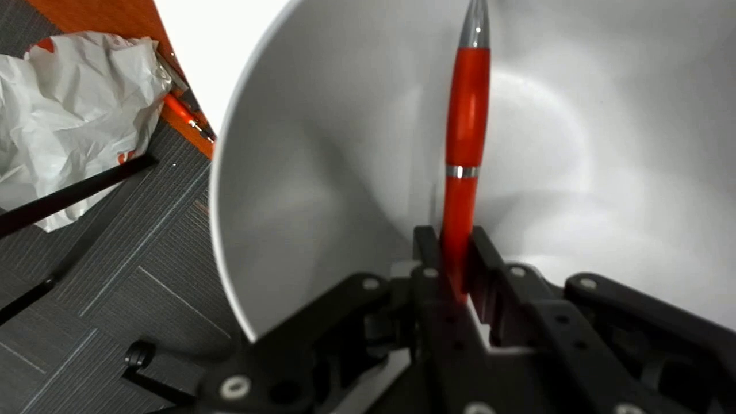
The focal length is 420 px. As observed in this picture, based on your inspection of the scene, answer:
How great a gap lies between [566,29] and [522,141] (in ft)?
0.141

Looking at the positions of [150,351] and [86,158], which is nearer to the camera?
[86,158]

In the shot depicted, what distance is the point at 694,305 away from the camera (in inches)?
6.09

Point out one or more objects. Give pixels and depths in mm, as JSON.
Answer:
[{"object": "red pen", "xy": [467, 109], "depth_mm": 136}, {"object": "white-grey bowl", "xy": [276, 149], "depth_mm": 120}]

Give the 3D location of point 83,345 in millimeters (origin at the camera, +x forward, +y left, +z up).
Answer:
(1135, 773, -368)

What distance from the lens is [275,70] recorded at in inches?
3.98

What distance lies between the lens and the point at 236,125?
0.328ft

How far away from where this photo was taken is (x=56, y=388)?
119.2 cm

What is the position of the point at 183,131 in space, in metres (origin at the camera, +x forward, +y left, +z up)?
(0.915, 0.408, 0.166)

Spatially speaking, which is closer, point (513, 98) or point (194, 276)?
point (513, 98)

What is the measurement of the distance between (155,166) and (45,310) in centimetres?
53.5

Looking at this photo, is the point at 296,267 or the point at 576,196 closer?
the point at 296,267

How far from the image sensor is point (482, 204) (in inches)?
7.17

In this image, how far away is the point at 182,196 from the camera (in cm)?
97.6

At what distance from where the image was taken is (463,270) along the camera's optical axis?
0.157 metres

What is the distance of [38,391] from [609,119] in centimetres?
156.8

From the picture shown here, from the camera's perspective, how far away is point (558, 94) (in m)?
0.163

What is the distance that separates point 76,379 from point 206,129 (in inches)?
33.21
